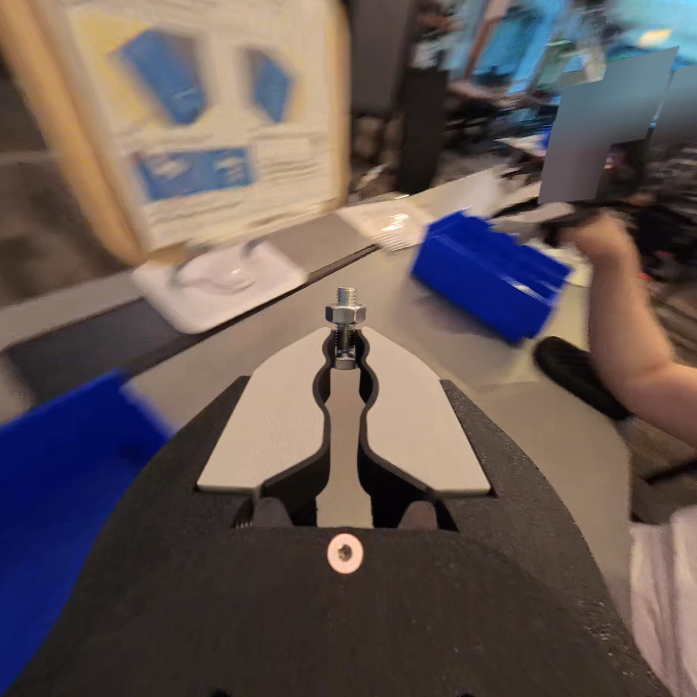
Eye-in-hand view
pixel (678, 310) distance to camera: 274.0 cm.
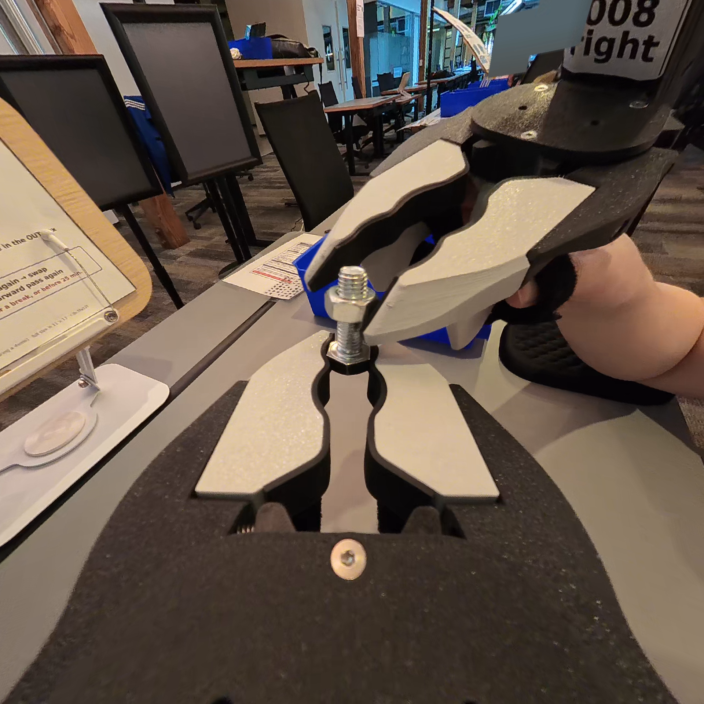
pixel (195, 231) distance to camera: 310.5 cm.
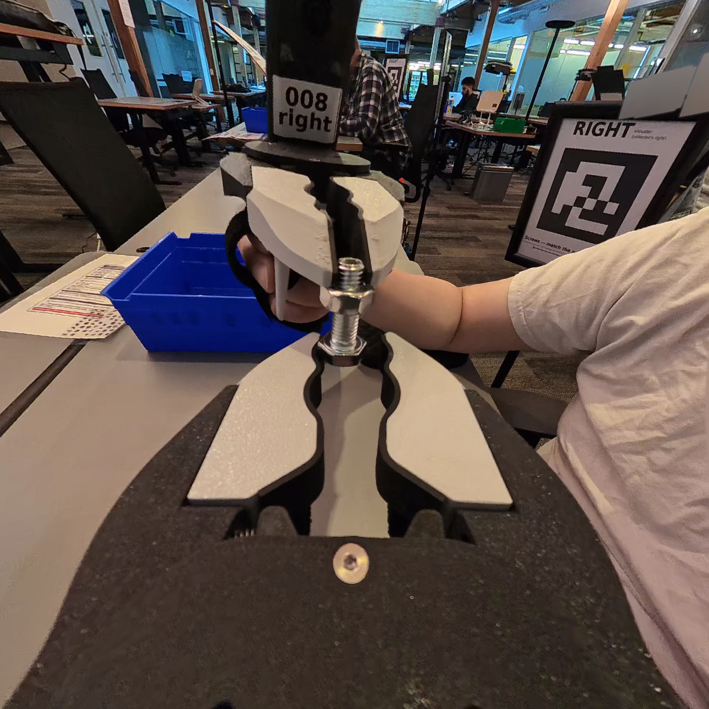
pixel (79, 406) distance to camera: 35.4 cm.
